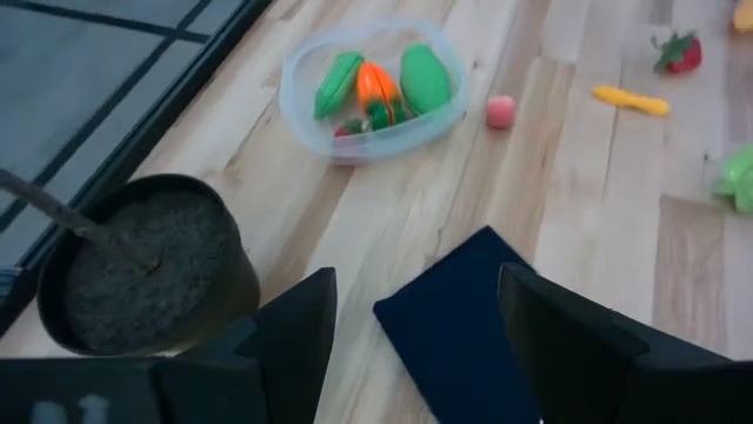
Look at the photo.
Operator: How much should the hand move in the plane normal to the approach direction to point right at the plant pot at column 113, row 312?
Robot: It's 6.9 in left and 3.2 in down.
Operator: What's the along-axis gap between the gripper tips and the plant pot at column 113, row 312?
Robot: Roughly 4.0 in.
